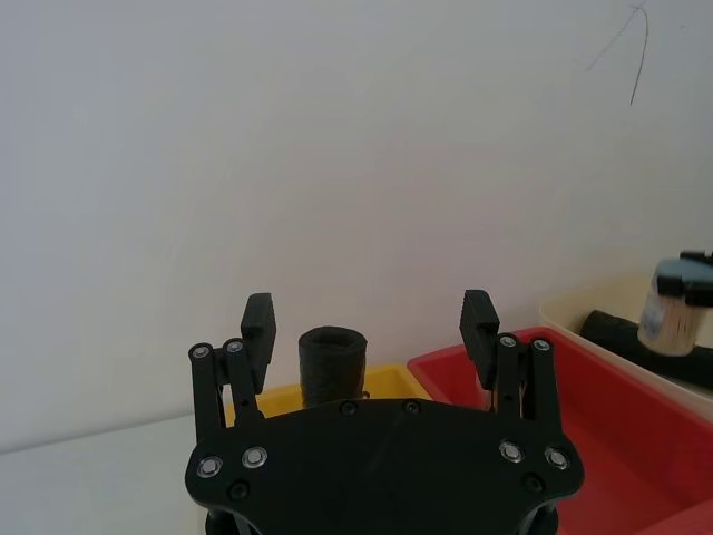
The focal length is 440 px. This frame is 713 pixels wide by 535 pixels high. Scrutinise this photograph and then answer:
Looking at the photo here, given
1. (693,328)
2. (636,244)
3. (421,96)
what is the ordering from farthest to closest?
(636,244) > (421,96) > (693,328)

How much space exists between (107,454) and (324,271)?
296mm

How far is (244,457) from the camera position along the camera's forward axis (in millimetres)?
106

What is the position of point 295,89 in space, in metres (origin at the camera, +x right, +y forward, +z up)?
(-0.058, 0.425, 0.175)

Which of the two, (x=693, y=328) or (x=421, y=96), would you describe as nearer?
(x=693, y=328)

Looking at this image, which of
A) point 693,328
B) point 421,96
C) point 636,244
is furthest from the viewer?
point 636,244

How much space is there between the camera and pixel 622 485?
0.405 meters

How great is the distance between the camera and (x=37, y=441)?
443 millimetres

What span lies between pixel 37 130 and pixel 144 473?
0.335 metres

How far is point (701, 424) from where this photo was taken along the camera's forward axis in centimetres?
36.3

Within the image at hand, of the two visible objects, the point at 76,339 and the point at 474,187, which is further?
the point at 474,187

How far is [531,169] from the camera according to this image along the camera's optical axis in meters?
0.543

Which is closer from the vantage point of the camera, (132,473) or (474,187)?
(132,473)

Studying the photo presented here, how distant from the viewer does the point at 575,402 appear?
0.492 metres

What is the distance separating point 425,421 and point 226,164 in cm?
37.0

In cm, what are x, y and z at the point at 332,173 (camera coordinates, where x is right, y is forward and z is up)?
(-2.4, 46.0, 10.0)

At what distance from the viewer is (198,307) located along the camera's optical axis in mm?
450

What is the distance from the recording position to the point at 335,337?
344 mm

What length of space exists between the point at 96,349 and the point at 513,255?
19.38 inches

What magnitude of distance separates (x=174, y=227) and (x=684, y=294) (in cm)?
45.6

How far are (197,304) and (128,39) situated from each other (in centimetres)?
24.8

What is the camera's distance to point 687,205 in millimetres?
640

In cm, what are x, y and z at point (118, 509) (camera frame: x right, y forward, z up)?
(-21.8, 39.9, -22.2)
